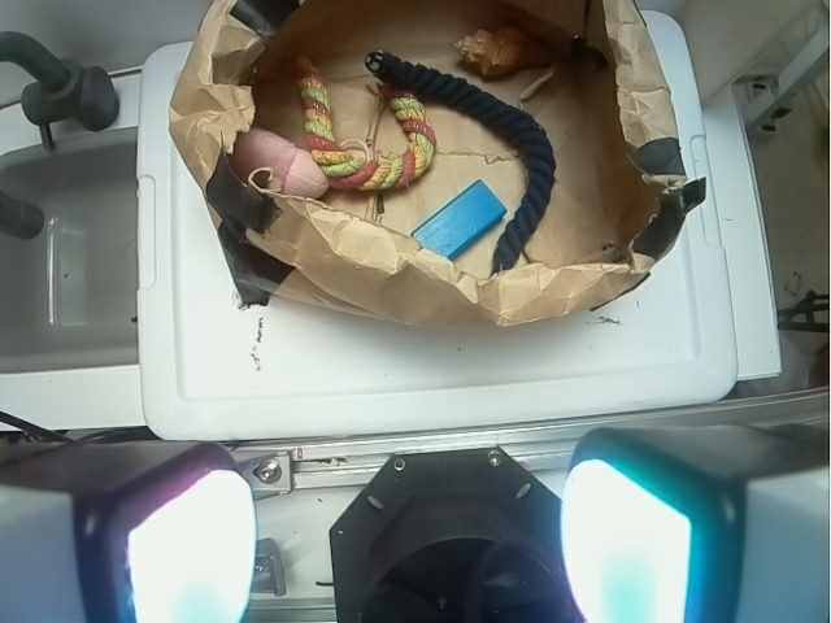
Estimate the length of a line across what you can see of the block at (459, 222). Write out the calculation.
Actual size ≈ 3.0 cm
Opposite edges: (446, 205), (474, 241)
Size in the image = √((474 − 446)² + (241 − 205)²) = 46 px
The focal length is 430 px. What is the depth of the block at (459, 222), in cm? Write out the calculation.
Depth = focal length × actual size / size in the image = 430 × 3.0 / 46 = 28.0 cm
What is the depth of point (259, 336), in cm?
28.6
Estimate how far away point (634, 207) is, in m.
0.249
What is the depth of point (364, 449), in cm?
28.1
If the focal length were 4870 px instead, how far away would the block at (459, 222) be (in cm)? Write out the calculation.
Depth = focal length × actual size / size in the image = 4870 × 3.0 / 46 = 317.6 cm
